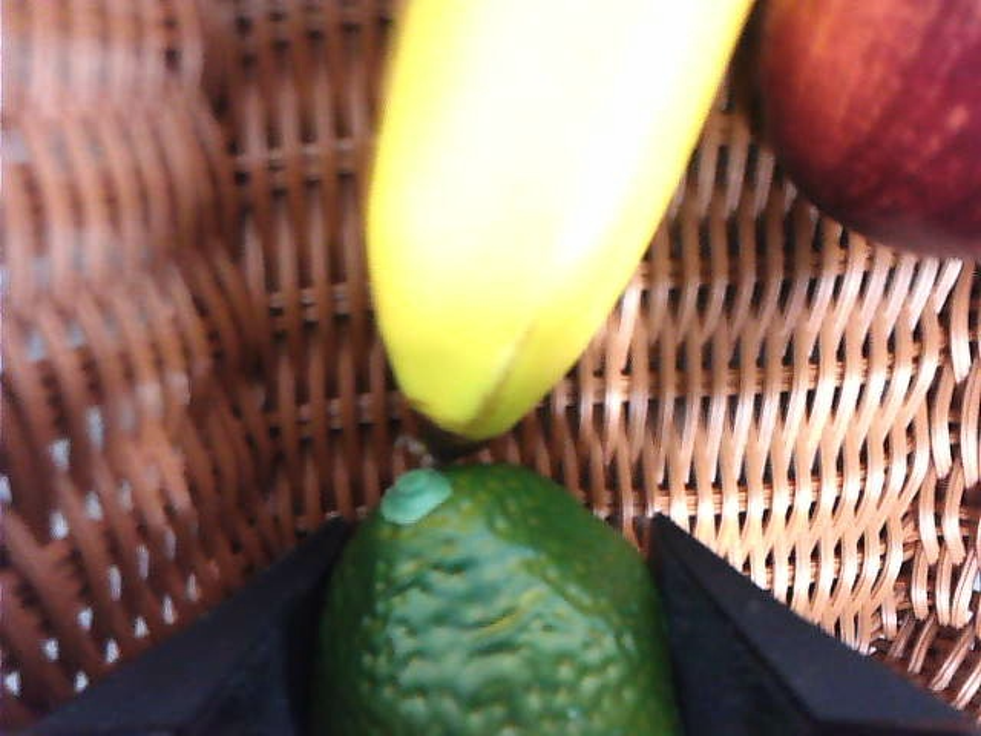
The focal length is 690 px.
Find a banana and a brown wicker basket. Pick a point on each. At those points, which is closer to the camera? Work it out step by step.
Banana: pixel (543, 121), depth ≈ 7.6 cm
Brown wicker basket: pixel (774, 391), depth ≈ 13.2 cm
Compare the depths: 7.6 < 13.2
Closer: banana
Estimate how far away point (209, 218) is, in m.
0.11
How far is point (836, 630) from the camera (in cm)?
15.0
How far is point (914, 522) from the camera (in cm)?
14.4
